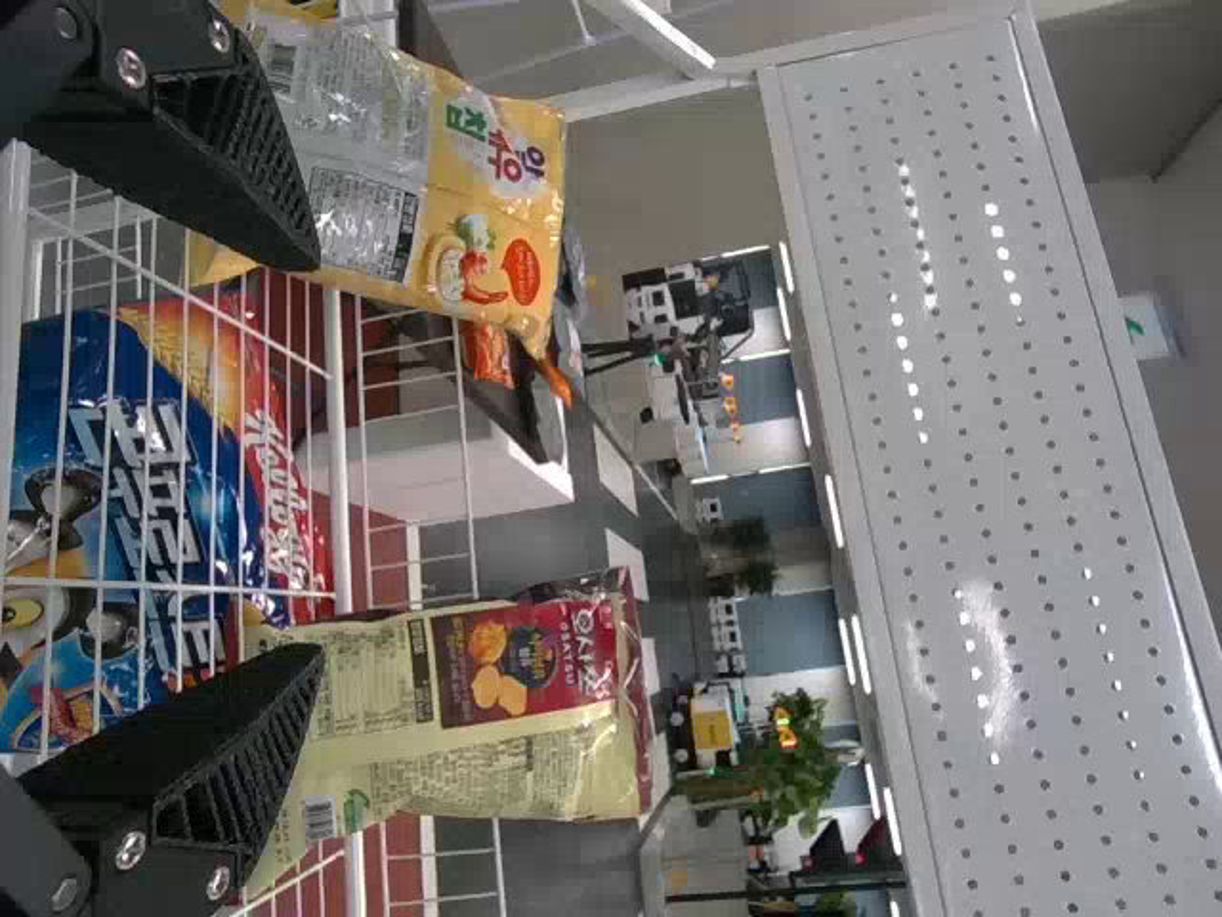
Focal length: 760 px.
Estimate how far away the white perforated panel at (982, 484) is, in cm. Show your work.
Actual size ≈ 18.5 cm
Endpoints: (842, 511), (1159, 451)
Size in pixels = √((1159 − 842)² + (511 − 451)²) = 323 px
Distance = focal length × actual size / size in pixels = 760 × 18.5 / 323 = 43.5 cm
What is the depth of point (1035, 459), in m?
0.442
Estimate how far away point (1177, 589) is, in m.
0.422
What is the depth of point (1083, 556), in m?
0.430
